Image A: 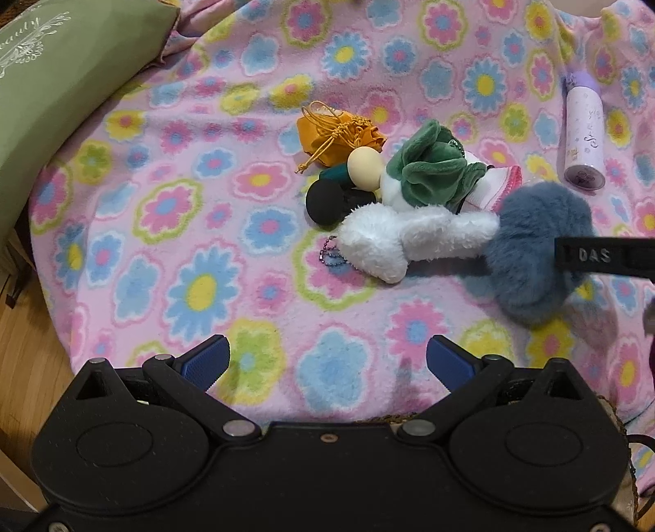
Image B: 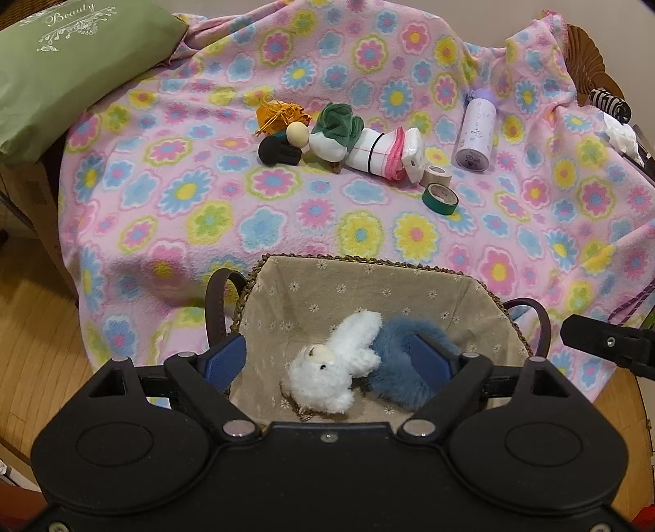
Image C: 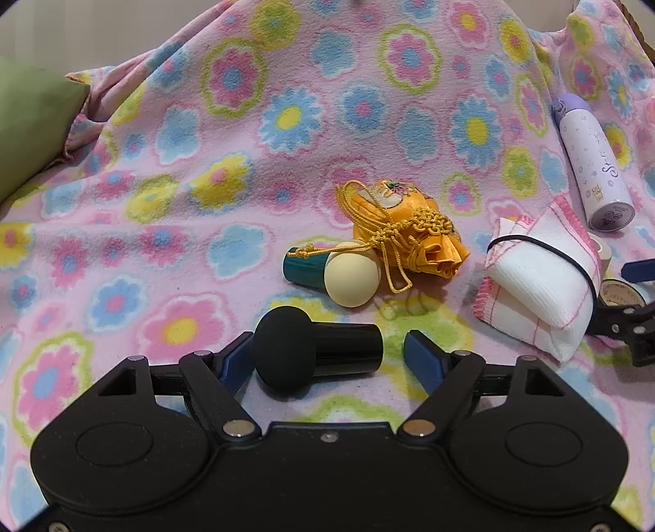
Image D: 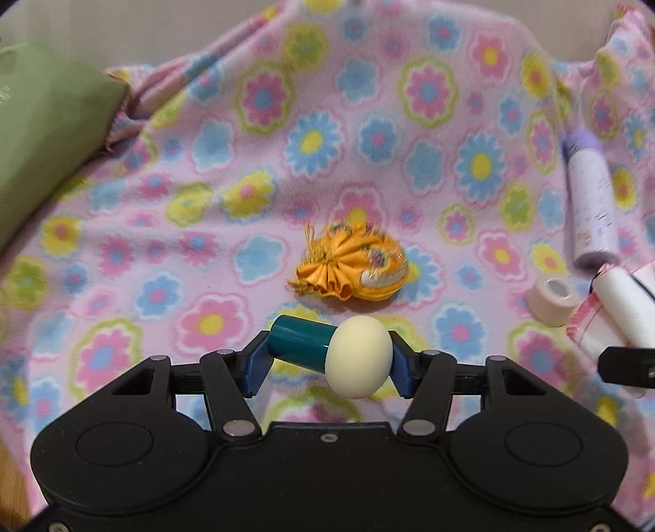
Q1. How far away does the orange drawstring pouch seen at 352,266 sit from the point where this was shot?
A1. Around 223mm.

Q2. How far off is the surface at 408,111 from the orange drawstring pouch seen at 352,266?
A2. Around 183mm.

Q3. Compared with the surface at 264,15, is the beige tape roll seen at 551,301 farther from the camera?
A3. No.

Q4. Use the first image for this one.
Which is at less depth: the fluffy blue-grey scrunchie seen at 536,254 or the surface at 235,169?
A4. The fluffy blue-grey scrunchie seen at 536,254.

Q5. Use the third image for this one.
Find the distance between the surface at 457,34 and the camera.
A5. Around 234mm.

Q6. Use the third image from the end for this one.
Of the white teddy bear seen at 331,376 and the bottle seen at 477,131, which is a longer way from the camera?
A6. The bottle.

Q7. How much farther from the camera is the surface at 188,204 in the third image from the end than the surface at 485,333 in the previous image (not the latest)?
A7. 157mm.

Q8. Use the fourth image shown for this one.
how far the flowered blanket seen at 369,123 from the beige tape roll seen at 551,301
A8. Around 243mm.

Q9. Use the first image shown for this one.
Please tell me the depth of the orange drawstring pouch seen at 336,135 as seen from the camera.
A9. Around 237mm.

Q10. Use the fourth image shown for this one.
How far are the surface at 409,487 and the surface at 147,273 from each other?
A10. Around 276mm.

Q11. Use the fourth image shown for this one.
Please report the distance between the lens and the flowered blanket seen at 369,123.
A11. Around 287mm.

